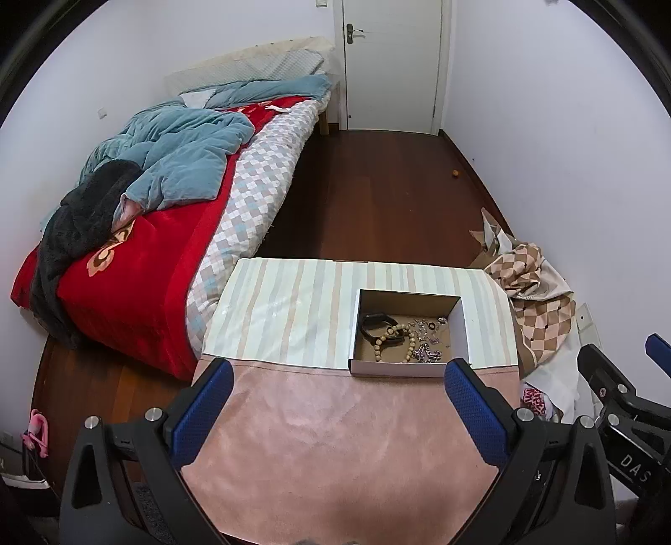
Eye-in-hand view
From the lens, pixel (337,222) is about 4.2ft away.
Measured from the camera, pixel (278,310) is 1.5ft away.
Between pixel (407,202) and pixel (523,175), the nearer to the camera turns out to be pixel (523,175).
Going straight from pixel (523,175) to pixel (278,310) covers 4.1ft.
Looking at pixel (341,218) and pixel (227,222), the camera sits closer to pixel (227,222).
